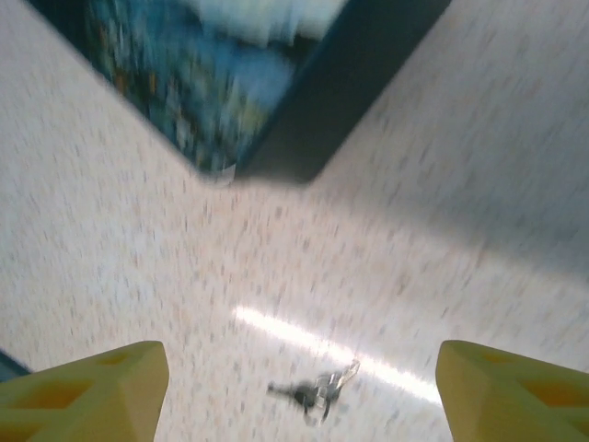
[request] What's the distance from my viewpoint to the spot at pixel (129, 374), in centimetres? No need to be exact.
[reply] Around 8 cm
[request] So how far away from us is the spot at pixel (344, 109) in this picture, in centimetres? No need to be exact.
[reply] Around 16 cm
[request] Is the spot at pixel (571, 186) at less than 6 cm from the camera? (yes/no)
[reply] No
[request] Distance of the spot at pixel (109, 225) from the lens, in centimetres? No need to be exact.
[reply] Around 26 cm
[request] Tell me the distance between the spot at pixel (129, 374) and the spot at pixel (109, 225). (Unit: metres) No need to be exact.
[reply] Around 0.21 m
